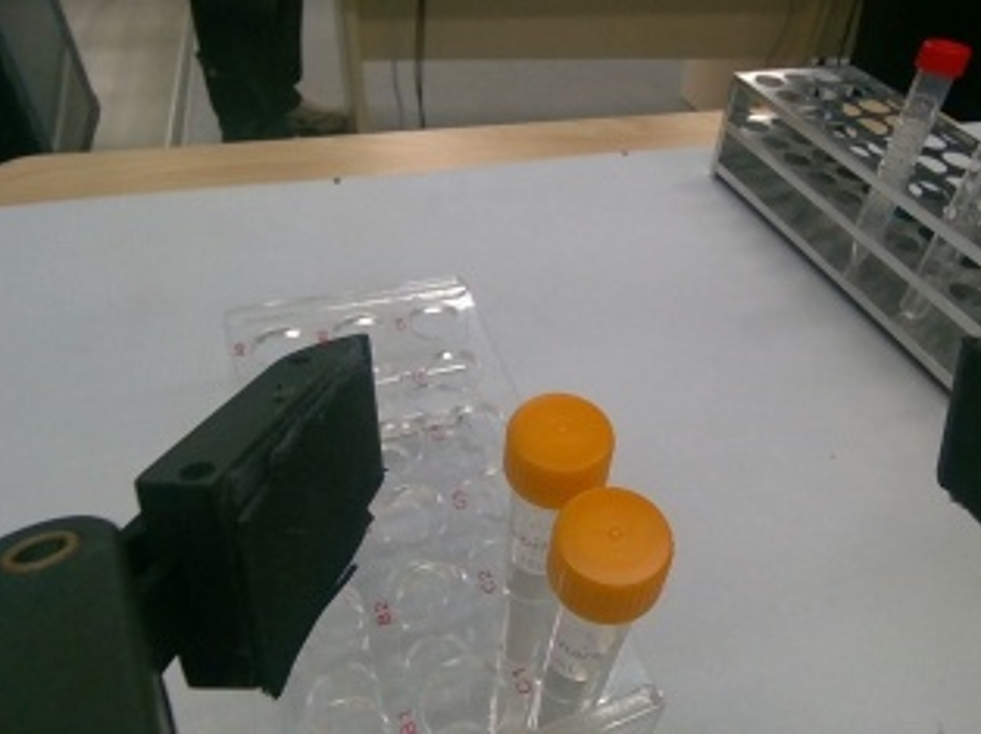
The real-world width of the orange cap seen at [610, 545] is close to 2.0 centimeters.
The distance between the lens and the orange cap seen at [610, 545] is 11.3 centimeters.
